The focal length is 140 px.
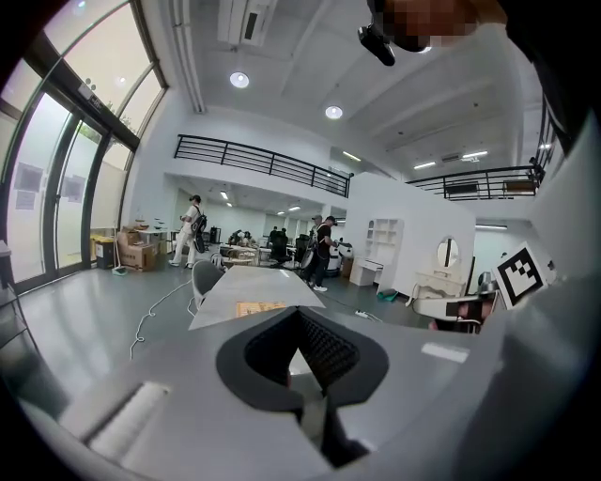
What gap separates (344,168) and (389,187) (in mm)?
3110

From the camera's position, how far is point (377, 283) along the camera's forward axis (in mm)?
3567

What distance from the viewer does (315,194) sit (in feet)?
15.95

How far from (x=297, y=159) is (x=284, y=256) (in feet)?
10.91

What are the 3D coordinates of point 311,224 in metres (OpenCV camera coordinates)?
(0.824, -0.646, 7.093)

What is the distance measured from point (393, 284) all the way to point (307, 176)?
433.0 cm

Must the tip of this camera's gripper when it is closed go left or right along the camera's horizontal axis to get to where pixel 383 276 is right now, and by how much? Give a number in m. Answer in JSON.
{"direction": "right", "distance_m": 2.103}

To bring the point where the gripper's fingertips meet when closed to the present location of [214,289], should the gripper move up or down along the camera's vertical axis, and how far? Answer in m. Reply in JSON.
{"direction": "down", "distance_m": 0.268}

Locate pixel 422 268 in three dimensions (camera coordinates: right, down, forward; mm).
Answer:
(2906, 722, 2543)

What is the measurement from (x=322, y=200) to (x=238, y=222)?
401.8 cm

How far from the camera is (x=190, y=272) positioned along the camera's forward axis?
2.49 meters

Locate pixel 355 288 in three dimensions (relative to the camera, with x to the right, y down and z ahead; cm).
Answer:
(150.1, 129.9, 322.8)

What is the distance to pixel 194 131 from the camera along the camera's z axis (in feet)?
10.68

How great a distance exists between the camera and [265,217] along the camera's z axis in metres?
6.92

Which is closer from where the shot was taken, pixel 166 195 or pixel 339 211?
pixel 166 195

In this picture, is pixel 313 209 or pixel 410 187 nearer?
pixel 410 187

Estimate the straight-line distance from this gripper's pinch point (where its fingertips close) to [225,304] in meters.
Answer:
0.69

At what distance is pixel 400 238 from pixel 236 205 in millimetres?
6513

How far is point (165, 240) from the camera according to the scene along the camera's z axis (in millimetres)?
3250

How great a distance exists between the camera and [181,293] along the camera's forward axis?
5.508ft

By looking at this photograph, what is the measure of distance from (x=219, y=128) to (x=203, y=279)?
4.91 m

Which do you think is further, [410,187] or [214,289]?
[410,187]

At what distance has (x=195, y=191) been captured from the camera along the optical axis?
519.9cm

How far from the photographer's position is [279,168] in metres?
4.38

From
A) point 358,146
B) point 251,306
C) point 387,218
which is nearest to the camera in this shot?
point 251,306

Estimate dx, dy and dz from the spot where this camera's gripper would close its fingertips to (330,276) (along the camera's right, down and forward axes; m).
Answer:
(1.036, 1.140, 3.938)

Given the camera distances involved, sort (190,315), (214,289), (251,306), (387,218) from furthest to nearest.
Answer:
(387,218) → (190,315) → (214,289) → (251,306)
